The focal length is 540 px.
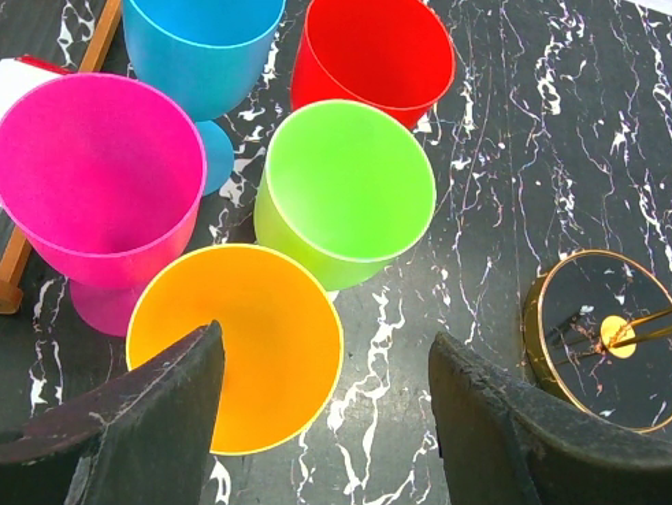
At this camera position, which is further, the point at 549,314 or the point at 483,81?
the point at 483,81

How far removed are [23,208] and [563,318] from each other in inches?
15.19

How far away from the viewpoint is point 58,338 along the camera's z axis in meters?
0.337

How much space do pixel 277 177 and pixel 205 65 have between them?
0.209 ft

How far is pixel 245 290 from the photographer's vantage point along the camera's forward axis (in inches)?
9.84

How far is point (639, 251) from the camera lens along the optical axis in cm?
51.2

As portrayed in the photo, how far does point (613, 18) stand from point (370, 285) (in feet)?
1.566

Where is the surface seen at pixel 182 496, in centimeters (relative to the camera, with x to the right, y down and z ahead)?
(-3.2, 5.1, 10.9)

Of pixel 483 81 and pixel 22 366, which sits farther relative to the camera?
pixel 483 81

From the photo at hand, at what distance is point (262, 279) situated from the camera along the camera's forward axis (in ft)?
0.794

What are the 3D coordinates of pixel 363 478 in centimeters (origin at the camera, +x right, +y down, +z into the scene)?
(1.9, 15.4, 36.0)

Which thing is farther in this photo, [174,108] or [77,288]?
[77,288]

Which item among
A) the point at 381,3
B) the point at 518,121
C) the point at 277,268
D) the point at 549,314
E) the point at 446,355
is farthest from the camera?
the point at 518,121

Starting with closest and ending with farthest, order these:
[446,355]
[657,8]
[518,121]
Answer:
1. [446,355]
2. [518,121]
3. [657,8]

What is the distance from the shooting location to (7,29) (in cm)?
40.5

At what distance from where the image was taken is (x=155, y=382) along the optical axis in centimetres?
10.1

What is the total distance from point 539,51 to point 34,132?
1.690 ft

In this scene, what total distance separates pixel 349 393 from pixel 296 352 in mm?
144

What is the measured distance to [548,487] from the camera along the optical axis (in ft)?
0.214

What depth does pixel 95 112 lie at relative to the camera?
24.3 centimetres

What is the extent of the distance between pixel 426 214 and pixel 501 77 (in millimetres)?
351

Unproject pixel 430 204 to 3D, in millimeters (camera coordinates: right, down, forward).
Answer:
(45, -22, 255)

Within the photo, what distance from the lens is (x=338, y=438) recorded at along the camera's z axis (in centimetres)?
36.5
